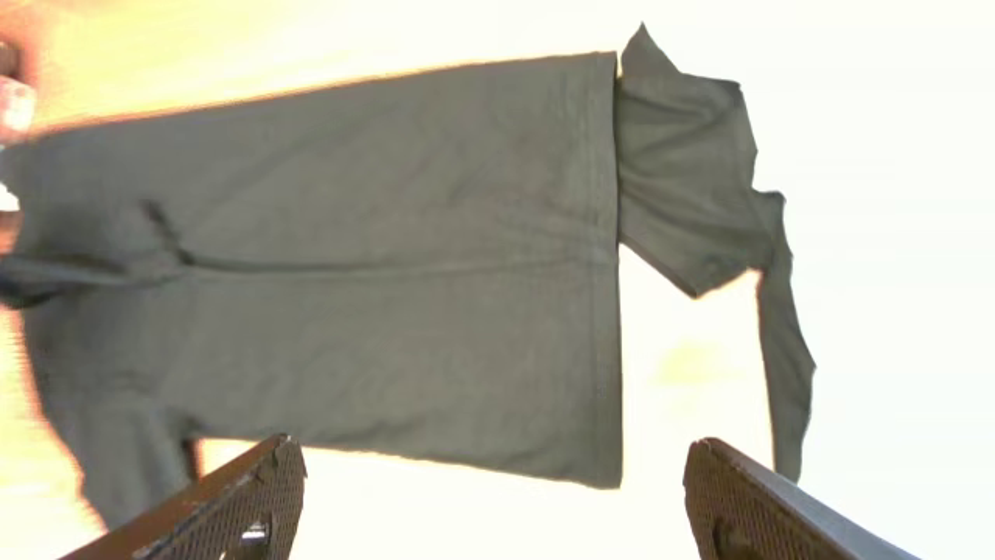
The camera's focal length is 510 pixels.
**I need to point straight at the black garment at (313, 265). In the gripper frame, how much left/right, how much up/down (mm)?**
Left by 161 millimetres; down by 104 millimetres.

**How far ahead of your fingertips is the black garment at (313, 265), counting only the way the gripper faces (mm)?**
337 millimetres.

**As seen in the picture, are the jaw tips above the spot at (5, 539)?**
Yes.

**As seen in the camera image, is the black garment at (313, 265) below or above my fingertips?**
Above.

